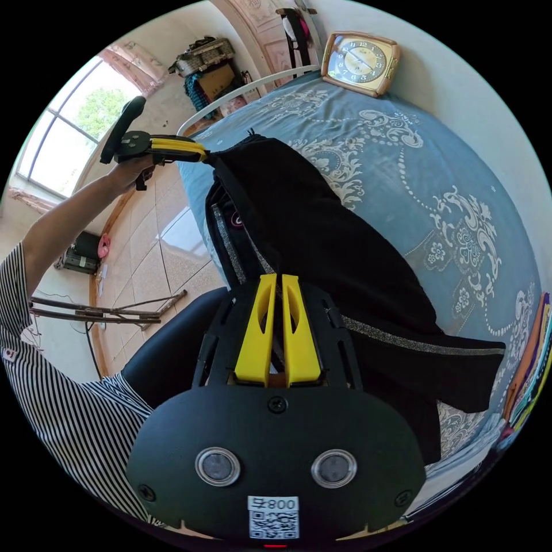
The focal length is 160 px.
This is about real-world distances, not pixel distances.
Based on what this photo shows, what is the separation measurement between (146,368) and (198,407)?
0.389 meters

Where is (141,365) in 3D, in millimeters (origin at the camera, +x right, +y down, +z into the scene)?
(-315, 199, 271)

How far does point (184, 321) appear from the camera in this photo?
13.14 inches

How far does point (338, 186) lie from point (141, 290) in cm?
200.4

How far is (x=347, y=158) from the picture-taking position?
34.7 cm

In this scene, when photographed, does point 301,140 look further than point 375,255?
Yes

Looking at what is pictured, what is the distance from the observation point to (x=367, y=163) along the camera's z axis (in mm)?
329

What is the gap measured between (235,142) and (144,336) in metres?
1.846

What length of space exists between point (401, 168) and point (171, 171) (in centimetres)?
266.3

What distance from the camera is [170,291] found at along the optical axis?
126.2 centimetres

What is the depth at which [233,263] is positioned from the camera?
0.358 m

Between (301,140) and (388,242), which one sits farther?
(301,140)

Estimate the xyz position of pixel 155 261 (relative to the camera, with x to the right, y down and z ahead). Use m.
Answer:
(-1.250, -0.199, 1.418)

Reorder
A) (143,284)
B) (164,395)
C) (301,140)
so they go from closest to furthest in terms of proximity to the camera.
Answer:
(164,395) < (301,140) < (143,284)

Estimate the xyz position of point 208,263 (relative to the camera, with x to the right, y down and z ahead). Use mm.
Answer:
(-503, -131, 1160)

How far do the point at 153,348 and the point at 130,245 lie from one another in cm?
236.3

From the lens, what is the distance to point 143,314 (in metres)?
1.063

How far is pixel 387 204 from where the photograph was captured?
0.300 m

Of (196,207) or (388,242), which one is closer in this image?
(388,242)

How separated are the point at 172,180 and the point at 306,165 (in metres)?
2.216

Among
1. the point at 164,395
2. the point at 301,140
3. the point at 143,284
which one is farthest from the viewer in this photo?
the point at 143,284

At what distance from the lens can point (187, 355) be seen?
30.9 centimetres

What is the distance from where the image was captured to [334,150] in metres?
0.363
